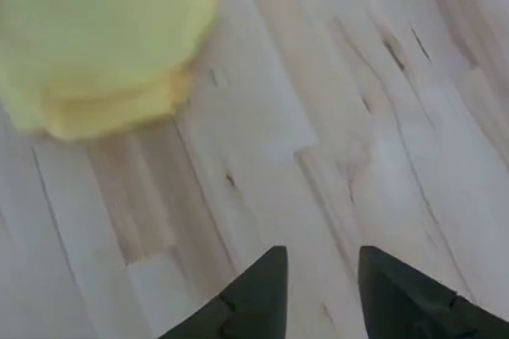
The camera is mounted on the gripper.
jaw alignment to the yellow towel at 83,37 (millimetres; positive means right and up) = [-157, 61]
the yellow towel at 83,37 forward separation from the jaw tips along the tool axis (millimetres) = 211
